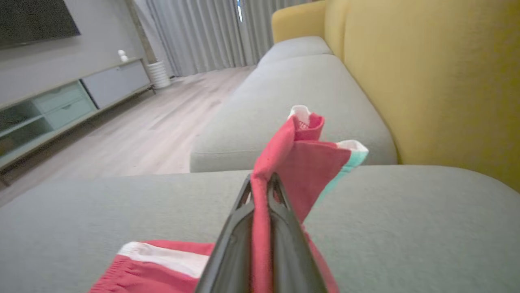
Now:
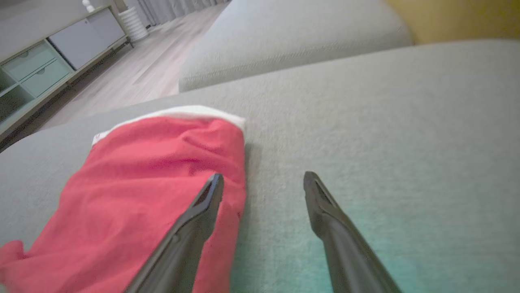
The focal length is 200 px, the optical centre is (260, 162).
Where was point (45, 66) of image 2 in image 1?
[72, 102]
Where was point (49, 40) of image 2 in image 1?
[81, 81]
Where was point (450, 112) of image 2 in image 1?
[404, 259]
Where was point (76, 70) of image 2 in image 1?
[99, 108]
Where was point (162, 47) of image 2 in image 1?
[181, 98]
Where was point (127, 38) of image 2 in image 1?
[151, 85]
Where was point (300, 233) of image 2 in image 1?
out of view
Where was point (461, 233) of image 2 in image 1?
out of view
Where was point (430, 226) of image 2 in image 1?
out of view
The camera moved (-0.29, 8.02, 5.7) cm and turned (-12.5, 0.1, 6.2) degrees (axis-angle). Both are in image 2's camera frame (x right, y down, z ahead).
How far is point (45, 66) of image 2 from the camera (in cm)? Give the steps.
Match in image 1: (72, 102)
Lens distortion: too large to triangulate
Estimated depth ≈ 158.8 cm
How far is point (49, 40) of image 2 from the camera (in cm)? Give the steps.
Match in image 1: (81, 81)
Lens distortion: too large to triangulate
Estimated depth ≈ 161.2 cm
